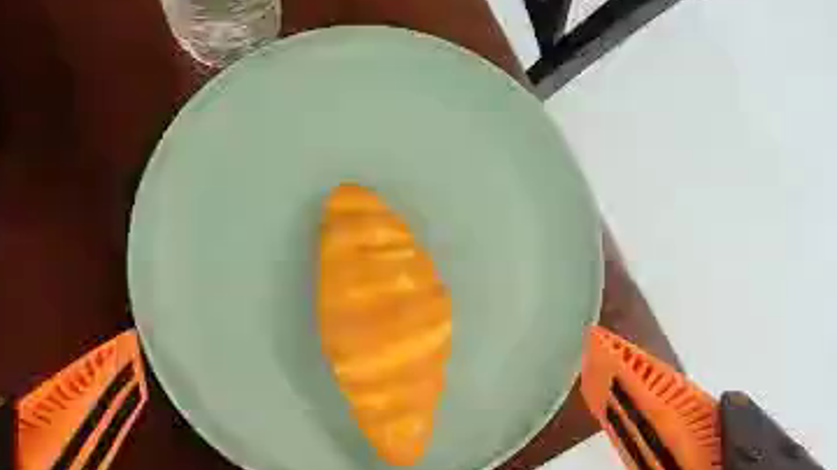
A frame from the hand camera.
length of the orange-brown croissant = 0.128 meters.
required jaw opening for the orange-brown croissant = 0.065 meters.
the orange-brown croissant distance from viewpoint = 0.271 meters.
